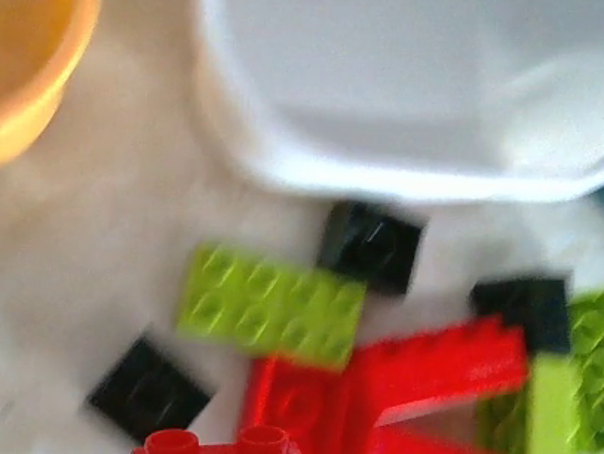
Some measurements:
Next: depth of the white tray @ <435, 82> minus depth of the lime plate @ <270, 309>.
Just about 6.6 centimetres.
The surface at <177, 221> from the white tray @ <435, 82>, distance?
It comes to 13.0 centimetres.
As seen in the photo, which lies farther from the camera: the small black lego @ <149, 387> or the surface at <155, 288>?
The surface at <155, 288> is more distant.
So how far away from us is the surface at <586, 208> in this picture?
Close to 28.8 centimetres.
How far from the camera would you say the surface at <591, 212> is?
Around 28.8 centimetres.
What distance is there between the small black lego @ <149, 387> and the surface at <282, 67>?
Just about 13.6 centimetres.
